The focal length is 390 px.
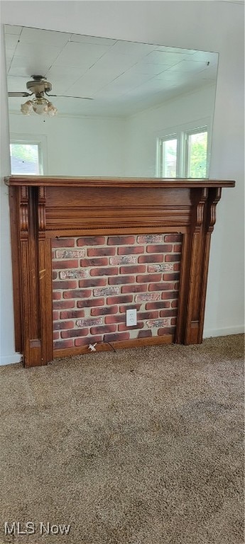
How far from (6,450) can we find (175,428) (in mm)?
758

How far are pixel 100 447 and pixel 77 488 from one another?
24cm

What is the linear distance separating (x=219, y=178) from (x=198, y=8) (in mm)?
1022

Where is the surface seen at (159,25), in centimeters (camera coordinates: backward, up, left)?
(-229, 146, -22)

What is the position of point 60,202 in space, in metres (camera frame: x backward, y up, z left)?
(-2.25, 0.40, 0.36)

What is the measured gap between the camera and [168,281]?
106 inches

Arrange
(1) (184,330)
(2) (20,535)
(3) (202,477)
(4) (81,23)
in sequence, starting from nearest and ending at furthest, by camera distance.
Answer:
(2) (20,535), (3) (202,477), (4) (81,23), (1) (184,330)

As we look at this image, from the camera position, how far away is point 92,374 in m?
2.31

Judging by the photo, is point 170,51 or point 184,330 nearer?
point 170,51

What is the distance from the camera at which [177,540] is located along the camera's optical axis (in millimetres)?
1264

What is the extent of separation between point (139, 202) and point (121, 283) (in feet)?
1.80

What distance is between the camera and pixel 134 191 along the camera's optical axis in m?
2.39

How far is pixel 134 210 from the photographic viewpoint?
2.43 metres

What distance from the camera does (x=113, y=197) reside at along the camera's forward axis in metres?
2.35

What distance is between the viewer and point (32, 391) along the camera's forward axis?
2.11 m

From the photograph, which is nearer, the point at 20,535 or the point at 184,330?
the point at 20,535

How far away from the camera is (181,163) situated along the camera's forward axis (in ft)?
8.27

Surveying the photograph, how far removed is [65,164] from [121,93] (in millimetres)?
561

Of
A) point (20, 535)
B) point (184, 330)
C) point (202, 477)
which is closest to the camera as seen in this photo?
point (20, 535)

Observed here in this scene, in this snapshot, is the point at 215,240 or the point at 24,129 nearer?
the point at 24,129

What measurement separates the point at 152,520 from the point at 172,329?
1542mm

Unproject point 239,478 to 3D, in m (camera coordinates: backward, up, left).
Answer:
(-1.53, -0.82, -0.46)

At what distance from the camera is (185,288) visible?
270cm
